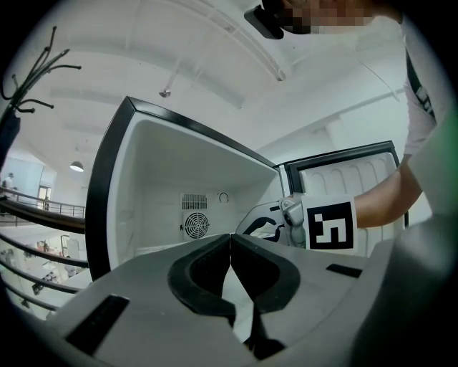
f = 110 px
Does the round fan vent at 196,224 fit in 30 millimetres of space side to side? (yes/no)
no

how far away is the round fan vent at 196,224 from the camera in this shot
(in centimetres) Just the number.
32.8

